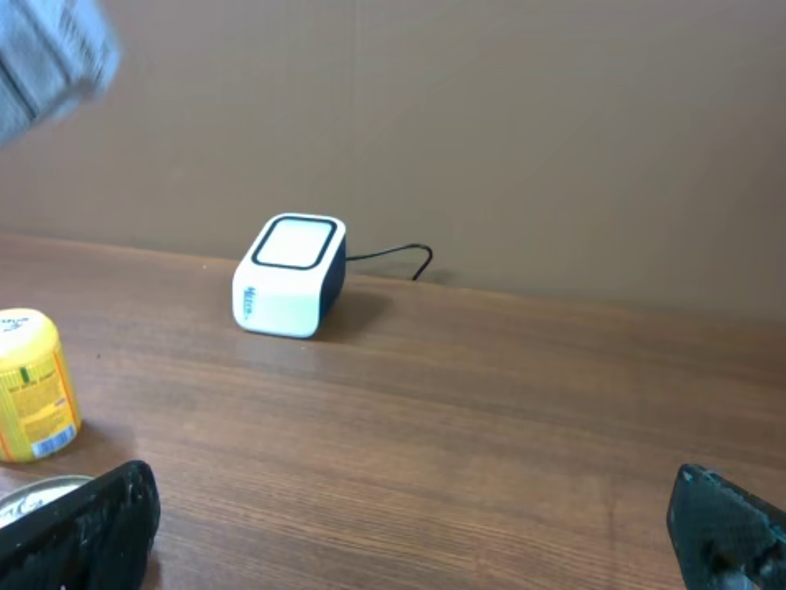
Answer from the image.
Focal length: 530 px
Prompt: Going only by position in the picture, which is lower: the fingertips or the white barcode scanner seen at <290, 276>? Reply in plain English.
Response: The fingertips are lower in the picture.

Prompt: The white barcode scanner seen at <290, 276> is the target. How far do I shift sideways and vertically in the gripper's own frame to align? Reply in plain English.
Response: Aligning the claw with the white barcode scanner seen at <290, 276> in the gripper frame takes 120 mm left and 124 mm down.

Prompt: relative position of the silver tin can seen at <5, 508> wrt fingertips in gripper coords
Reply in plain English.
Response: Head 218 mm left, 149 mm down and 133 mm forward.

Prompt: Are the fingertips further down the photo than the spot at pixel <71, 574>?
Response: No.

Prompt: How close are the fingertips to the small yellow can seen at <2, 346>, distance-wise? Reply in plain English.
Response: About 345 mm straight-line.

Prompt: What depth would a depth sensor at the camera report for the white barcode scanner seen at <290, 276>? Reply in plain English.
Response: 506 mm, roughly.

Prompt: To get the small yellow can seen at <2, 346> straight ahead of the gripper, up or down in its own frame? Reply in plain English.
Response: For pointing at the small yellow can seen at <2, 346>, the required vertical shift in the gripper frame is down.

